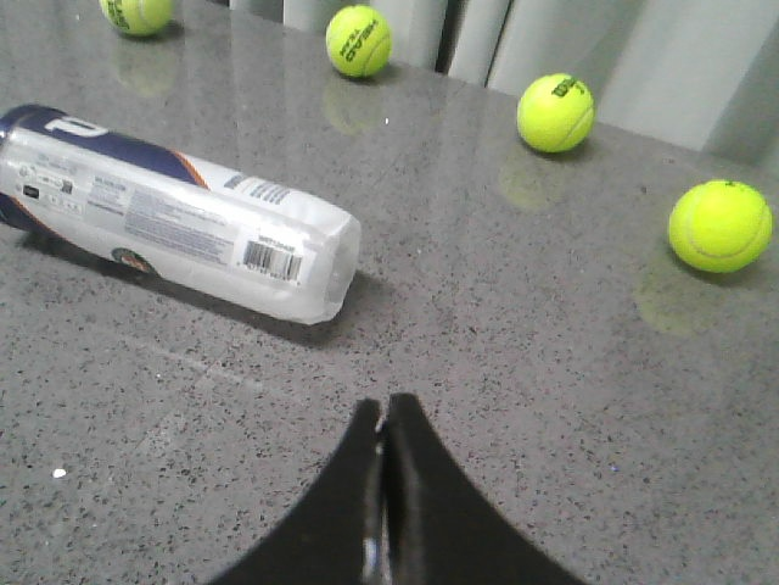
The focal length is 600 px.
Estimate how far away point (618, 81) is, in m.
0.64
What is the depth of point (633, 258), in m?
0.46
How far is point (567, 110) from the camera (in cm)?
51.8
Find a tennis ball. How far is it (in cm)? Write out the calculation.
Location: (721, 222)
Edges: (720, 180), (720, 272)
Apparent size = 272 - 180 = 92 px
True size ~ 6.5 cm
Distance = focal length * true size / apparent size = 600 * 6.5 / 92 = 42.4 cm
